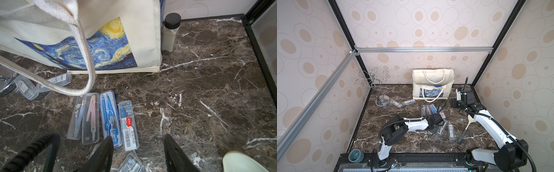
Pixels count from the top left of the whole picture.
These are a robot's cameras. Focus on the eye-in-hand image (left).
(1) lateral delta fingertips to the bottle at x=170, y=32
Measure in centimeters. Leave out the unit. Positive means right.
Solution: +9.1
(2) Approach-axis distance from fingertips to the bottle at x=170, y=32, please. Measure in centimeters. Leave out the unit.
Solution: 24.6
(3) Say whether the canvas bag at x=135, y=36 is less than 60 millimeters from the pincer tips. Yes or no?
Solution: No
